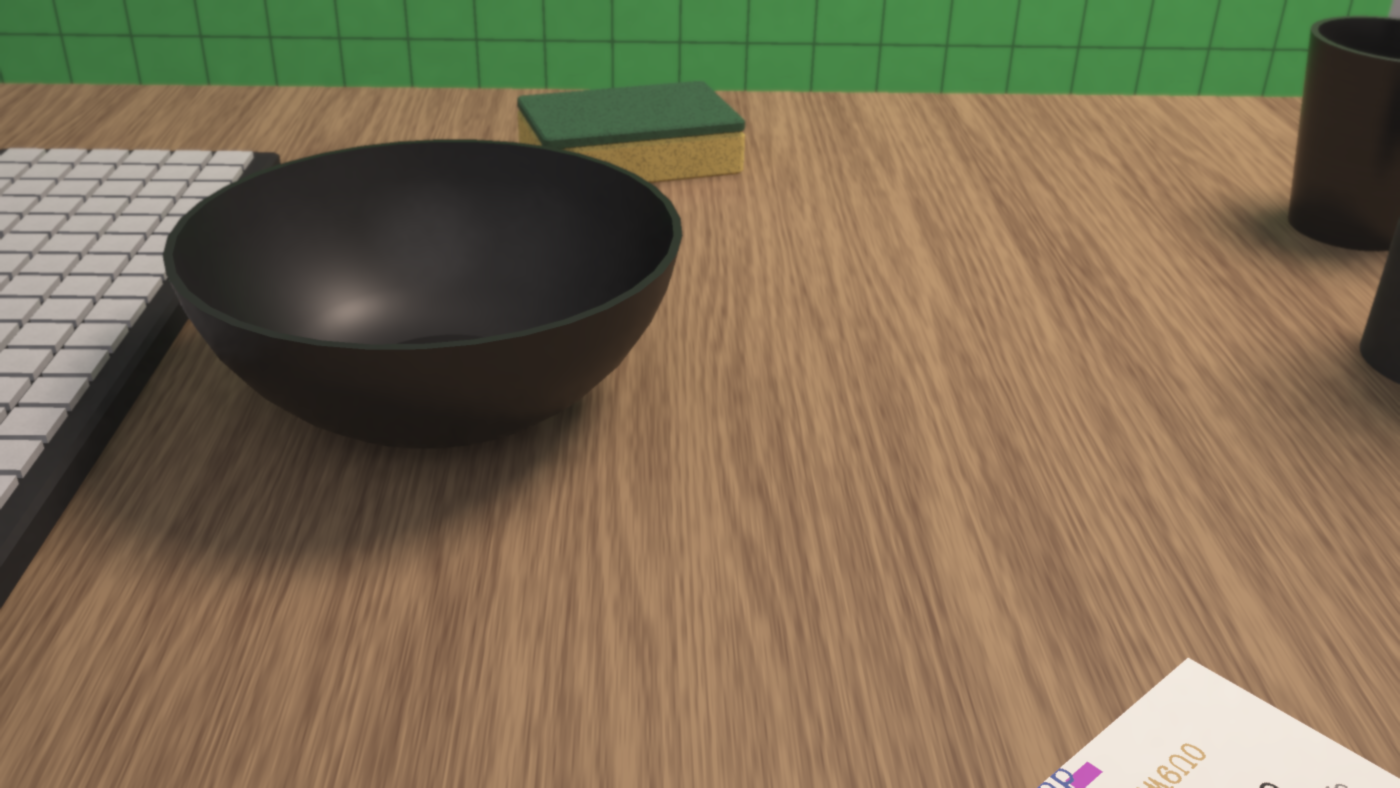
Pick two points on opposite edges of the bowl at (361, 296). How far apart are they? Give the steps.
Physical size: about 14.5 cm
Opposite edges: (181, 304), (668, 283)
Apparent size = sqrt((668 - 181)^2 + (304 - 283)^2) = 487 px
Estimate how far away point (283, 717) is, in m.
0.333
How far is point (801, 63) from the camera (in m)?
1.010
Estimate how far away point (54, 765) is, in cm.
31.7
